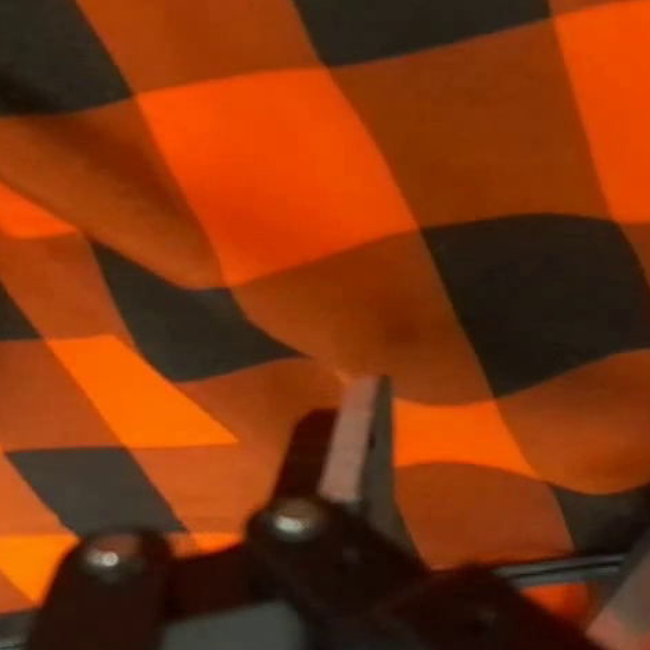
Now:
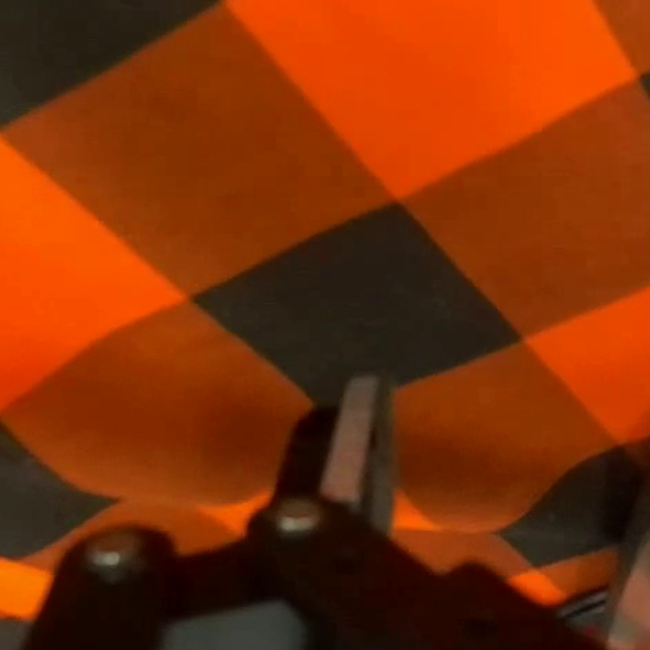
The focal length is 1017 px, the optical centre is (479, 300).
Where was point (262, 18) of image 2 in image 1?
[575, 42]
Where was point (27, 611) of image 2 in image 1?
[144, 455]
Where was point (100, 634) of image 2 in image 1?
on the gripper
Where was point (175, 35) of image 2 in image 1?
[504, 33]
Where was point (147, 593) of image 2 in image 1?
on the gripper
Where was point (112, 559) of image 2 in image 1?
on the gripper
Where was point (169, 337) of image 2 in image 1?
[383, 262]
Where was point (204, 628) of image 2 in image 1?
on the gripper
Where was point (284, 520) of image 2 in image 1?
on the gripper
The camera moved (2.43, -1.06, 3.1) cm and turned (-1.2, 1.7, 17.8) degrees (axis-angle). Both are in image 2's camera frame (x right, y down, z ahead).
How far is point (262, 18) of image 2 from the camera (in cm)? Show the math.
Same point in image 1: (575, 42)
Lens distortion: small
Without the rotation = (575, 42) rotated by (1.2, -1.7, -17.8) degrees = (459, 7)
Parallax in x = 459 - 262 = 197 px
Pixels from centre = 459 - 479 = -20 px
Depth = (focal length * move right - pixels from centre * move ahead) / parallax = (1017 * 2.43 - (-20) * 3.1) / 197 = (2471.31 - (-62)) / 197 = 2533.31 / 197 = 12.9 cm
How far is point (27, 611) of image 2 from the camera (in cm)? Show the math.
Same point in image 1: (144, 455)
Lens distortion: small
Without the rotation = (144, 455) rotated by (1.2, -1.7, -17.8) degrees = (173, 535)
Parallax in x = 173 - 27 = 146 px
Pixels from centre = 173 - 479 = -306 px
Depth = (focal length * move right - pixels from centre * move ahead) / parallax = (1017 * 2.43 - (-306) * 3.1) / 146 = (2471.31 - (-948.6)) / 146 = 3419.91 / 146 = 23.4 cm
